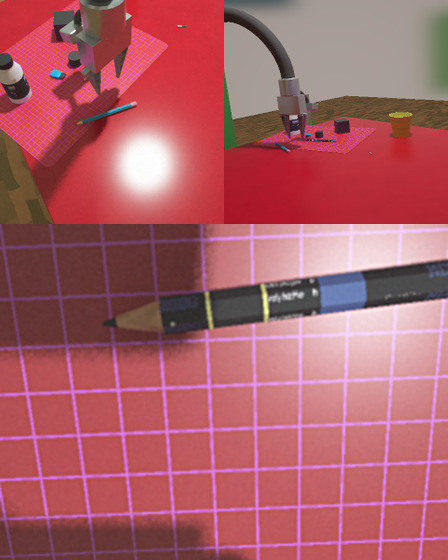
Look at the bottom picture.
<question>Using depth, how far is the spot at pixel (290, 521) from the spot at pixel (77, 249)? Answer in mm. No need to be exact. Write numbers in words.</question>
<answer>Seventy-eight millimetres</answer>
<question>So how far is the spot at pixel (417, 337) from the spot at pixel (187, 456)? Answer in mm. No need to be exact. Write numbers in words.</question>
<answer>Fifty-eight millimetres</answer>
<question>I'd like the distance from the camera to the spot at pixel (290, 521). Answer in mm. No need to be exact. Write numbers in words.</question>
<answer>One hundred twenty-two millimetres</answer>
<question>How far does the spot at pixel (187, 456) lie from the point of view of this shot? Answer in mm. No need to be exact. Write numbers in words.</question>
<answer>One hundred eighteen millimetres</answer>
<question>Report the depth value at the spot at pixel (417, 337). Answer in mm. No need to be exact. Write numbers in words.</question>
<answer>One hundred fourteen millimetres</answer>
<question>Find the distance between the spot at pixel (77, 249) and the camera. Answer in mm. No need to be exact. Write numbers in words.</question>
<answer>One hundred nine millimetres</answer>
